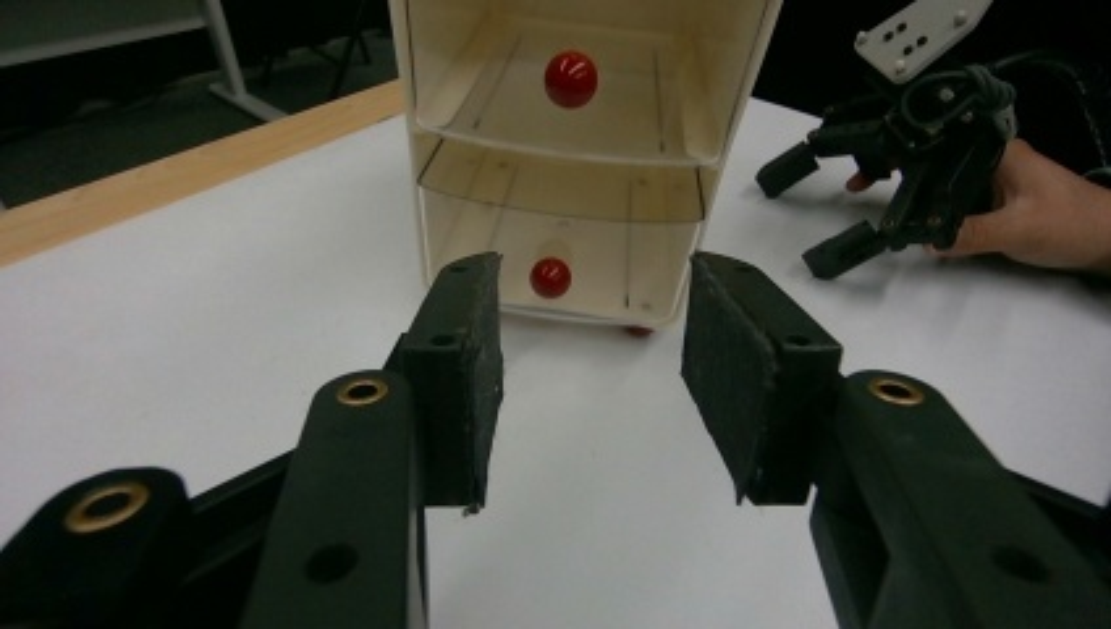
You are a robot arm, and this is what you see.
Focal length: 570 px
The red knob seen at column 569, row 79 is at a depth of 0.179 m.
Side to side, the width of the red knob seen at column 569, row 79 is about 0.016 m.
